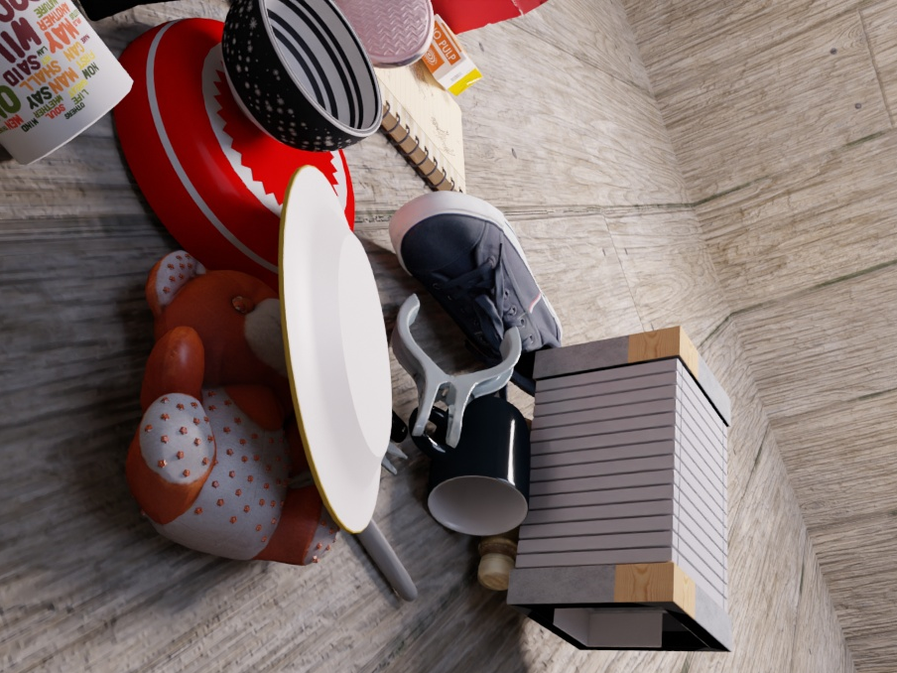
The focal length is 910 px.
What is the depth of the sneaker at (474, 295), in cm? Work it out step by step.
Edge pixels: (390, 219), (534, 386)
Real span across the view: about 21.3 cm
Span in the image = sqrt((534 - 390)^2 + (386 - 219)^2) = 221 px
Depth = focal length * real span / span in the image = 910 * 21.3 / 221 = 87.7 cm
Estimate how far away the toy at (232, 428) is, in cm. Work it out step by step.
Edge pixels: (168, 253), (250, 559)
Real span across the view: about 18.3 cm
Span in the image = sqrt((250 - 168)^2 + (559 - 253)^2) = 317 px
Depth = focal length * real span / span in the image = 910 * 18.3 / 317 = 52.5 cm
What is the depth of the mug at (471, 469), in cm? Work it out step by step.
Edge pixels: (484, 395), (483, 536)
Real span across the view: about 12.0 cm
Span in the image = sqrt((484 - 483)^2 + (536 - 395)^2) = 141 px
Depth = focal length * real span / span in the image = 910 * 12.0 / 141 = 77.4 cm
